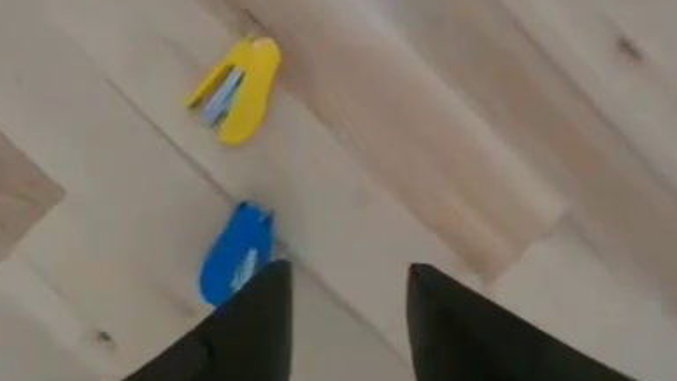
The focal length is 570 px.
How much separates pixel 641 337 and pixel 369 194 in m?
0.13

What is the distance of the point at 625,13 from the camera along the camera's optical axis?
225 mm

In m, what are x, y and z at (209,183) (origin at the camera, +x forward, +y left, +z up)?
(0.220, 0.050, 0.003)

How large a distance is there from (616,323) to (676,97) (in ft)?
0.30

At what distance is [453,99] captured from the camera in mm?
224

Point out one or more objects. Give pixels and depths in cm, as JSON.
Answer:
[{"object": "small yellow plastic stapler", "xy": [235, 90], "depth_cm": 20.1}]

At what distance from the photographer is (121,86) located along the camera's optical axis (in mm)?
212

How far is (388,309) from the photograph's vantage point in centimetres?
23.3

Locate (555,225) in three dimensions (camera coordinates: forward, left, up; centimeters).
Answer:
(23.4, -8.6, -1.4)

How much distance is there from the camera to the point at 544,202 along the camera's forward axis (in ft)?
0.76

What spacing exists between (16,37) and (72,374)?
134 mm

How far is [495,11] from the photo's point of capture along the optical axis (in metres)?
0.22

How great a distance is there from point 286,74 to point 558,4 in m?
0.11

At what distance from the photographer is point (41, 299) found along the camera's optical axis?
0.721 ft

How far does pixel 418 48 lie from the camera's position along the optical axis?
0.722ft
